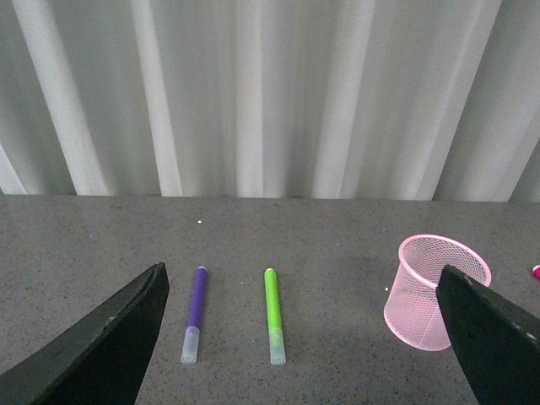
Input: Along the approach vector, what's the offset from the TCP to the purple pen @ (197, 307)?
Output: 212 mm
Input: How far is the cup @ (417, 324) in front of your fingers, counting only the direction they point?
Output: 171 mm
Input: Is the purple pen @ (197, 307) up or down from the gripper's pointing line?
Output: down
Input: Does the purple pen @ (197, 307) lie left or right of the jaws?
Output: left
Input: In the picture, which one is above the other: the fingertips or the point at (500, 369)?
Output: the fingertips
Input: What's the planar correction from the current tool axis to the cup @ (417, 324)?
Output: right by 149 mm, down by 219 mm
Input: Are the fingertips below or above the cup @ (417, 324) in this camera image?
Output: above
